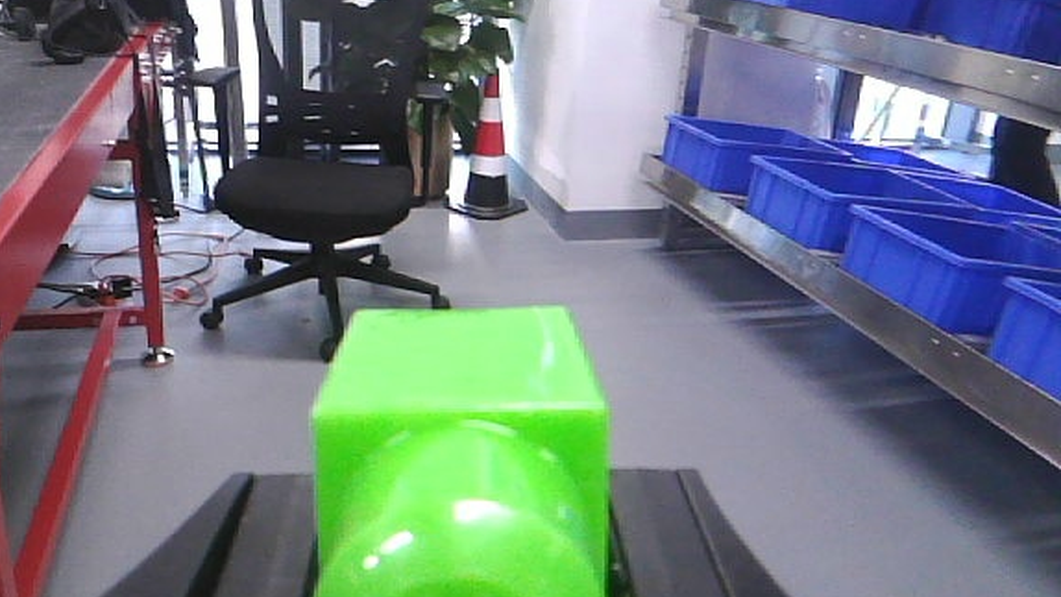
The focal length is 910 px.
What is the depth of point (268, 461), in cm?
203.5
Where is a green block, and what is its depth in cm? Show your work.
Location: (461, 424)
Edge pixels: (317, 531), (609, 531)
Size in pixels = 609 - 317 = 292 px
Real size ≈ 2.8 cm
Distance = focal length × real size / size in pixels = 910 × 2.8 / 292 = 8.7 cm
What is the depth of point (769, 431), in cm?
224.1
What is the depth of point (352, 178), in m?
2.502
